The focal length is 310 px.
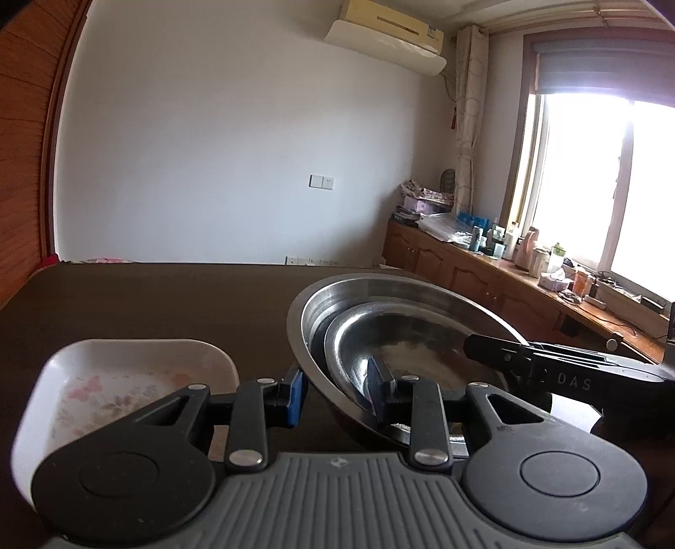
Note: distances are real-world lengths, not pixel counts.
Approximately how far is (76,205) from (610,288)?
9.606ft

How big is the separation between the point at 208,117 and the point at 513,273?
1846mm

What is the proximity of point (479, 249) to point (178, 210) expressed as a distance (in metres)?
1.759

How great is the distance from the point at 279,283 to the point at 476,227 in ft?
4.632

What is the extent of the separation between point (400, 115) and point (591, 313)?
1689 mm

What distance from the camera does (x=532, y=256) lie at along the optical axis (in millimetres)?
1339

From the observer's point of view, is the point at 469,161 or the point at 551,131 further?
the point at 469,161

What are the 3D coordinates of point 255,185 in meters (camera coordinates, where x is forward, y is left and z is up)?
(1.802, 0.528, 0.680)

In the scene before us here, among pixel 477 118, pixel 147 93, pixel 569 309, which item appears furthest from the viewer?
pixel 477 118

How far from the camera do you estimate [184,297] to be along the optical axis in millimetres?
338

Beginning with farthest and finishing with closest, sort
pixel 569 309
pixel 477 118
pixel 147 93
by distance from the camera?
pixel 477 118
pixel 147 93
pixel 569 309

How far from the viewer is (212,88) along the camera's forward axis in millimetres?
1454

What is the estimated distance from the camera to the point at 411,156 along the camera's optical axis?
2.035 metres

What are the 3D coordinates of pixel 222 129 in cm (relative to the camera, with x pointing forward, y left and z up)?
(158.5, 70.5, 98.6)

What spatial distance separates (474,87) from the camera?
161.9 cm

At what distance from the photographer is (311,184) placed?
1911mm

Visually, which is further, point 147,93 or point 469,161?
point 469,161

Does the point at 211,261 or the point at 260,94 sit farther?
the point at 211,261

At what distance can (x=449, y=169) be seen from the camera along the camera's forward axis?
206.1cm

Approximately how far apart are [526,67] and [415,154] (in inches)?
40.79

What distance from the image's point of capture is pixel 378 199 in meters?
2.092

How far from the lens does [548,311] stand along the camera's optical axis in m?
1.089

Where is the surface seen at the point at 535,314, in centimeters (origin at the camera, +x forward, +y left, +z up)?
(114.9, -80.0, -7.0)
